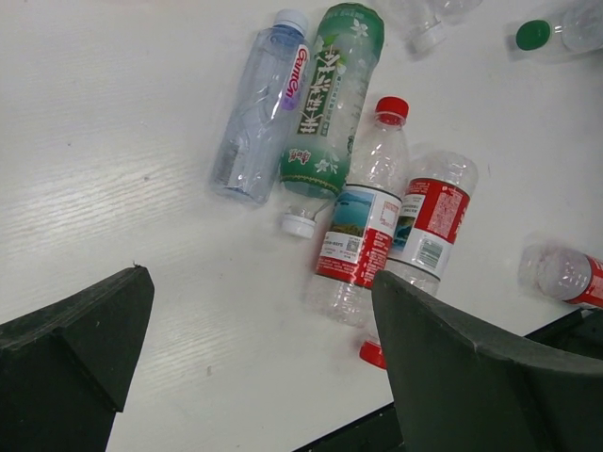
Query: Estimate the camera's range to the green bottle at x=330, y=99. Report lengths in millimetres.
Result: That's 365 millimetres.
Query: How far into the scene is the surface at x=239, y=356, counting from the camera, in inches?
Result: The depth is 15.5 inches.
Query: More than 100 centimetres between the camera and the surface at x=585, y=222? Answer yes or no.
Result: no
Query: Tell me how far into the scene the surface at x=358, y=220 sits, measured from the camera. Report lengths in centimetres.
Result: 37.7 centimetres or so.
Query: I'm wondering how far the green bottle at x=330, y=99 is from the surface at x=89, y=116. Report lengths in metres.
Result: Best guess: 0.213 metres.
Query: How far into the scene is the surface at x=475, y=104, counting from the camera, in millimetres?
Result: The depth is 501 millimetres.
